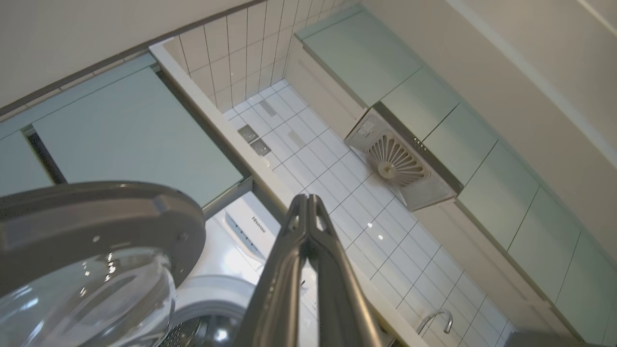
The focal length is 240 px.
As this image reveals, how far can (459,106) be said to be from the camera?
3.896 ft

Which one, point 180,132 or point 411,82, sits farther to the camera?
point 411,82

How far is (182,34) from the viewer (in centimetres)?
80.4

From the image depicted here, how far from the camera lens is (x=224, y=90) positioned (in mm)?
1155

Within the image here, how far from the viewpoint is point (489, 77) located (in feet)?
3.467

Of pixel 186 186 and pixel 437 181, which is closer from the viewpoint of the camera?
pixel 186 186

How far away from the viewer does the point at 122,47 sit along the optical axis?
69.9 centimetres

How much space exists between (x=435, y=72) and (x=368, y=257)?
3.324ft

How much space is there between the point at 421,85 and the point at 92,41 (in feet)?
4.274

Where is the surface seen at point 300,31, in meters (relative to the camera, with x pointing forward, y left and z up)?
(1.169, 0.039, 0.671)

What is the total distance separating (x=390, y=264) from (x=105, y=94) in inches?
50.87

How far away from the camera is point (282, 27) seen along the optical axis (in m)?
1.121

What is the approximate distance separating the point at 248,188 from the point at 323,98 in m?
0.770

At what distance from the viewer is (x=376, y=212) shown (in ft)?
4.011

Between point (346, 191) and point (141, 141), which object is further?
point (346, 191)

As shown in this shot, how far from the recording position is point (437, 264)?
1.171 m

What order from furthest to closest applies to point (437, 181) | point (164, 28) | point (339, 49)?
point (339, 49) > point (437, 181) > point (164, 28)

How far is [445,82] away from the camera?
1.219 m

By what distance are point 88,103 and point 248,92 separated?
0.744 meters

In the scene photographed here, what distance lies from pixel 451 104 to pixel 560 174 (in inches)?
26.52

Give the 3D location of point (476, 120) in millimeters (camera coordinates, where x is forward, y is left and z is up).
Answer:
(1175, -846, 233)

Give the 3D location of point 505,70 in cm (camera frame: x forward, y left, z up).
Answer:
(101.9, -87.6, 42.7)

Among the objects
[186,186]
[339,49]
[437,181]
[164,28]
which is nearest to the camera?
[186,186]
